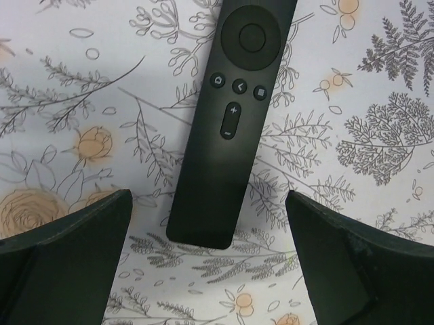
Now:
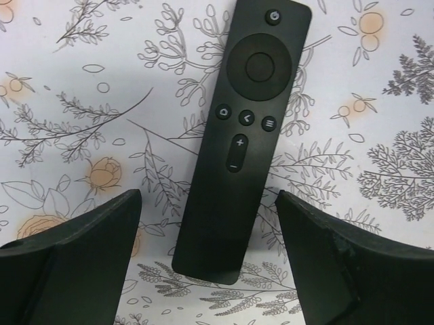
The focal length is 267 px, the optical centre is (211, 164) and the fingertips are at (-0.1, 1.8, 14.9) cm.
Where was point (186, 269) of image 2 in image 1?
[180, 238]
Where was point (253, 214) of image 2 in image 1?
[245, 184]
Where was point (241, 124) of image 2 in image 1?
[235, 92]
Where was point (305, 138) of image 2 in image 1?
[290, 109]
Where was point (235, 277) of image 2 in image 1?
[228, 243]
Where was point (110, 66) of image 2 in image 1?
[100, 31]
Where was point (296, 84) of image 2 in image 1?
[283, 58]
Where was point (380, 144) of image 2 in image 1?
[355, 116]
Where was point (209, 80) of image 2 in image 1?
[202, 50]
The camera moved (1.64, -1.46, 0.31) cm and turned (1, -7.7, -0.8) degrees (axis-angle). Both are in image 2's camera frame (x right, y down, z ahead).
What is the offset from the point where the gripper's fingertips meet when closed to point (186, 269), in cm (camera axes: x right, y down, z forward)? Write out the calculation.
Match in image 1: (180, 238)
Lens distortion: small
With the camera's turn undone = (180, 238) rotated by (-1, 7.7, 0.8) degrees = (215, 242)
Shift in x = 215 − 186 = 29 px
Pixels from centre = 215 − 211 = 4 px
Depth = (focal length × move right − pixels from centre × move ahead) / shift = (267 × 1.64 − 4 × 0.31) / 29 = (437.88 − 1.24) / 29 = 436.64 / 29 = 15.1 cm
Right of the camera = (x − centre x) × depth / focal length = (186 − 211) × 15.1 / 267 = -1.4 cm
Down from the camera = (y − centre y) × depth / focal length = (269 − 164) × 15.1 / 267 = 5.9 cm
Offset = (right, down, depth) − fingertips = (-1.4, 5.9, 15.1) − (-0.1, 1.8, 14.9) = (-1.3, 4.1, 0.2) cm
Would the fingertips close on that exact spot? no
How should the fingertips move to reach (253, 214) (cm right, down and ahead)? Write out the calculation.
Match in image 1: (245, 184)
Lens distortion: small
With the camera's turn undone = (245, 184) rotated by (-1, 7.7, 0.8) degrees = (282, 190)
Shift in x = 282 − 253 = 29 px
Pixels from centre = 282 − 211 = 71 px
Depth = (focal length × move right − pixels from centre × move ahead) / shift = (267 × 1.64 − 71 × 0.31) / 29 = (437.88 − 22.01) / 29 = 415.87 / 29 = 14.3 cm
Right of the camera = (x − centre x) × depth / focal length = (253 − 211) × 14.3 / 267 = 2.2 cm
Down from the camera = (y − centre y) × depth / focal length = (214 − 164) × 14.3 / 267 = 2.7 cm
Offset = (right, down, depth) − fingertips = (2.2, 2.7, 14.3) − (-0.1, 1.8, 14.9) = (2.3, 0.9, -0.6) cm
Would the fingertips close on that exact spot? maybe
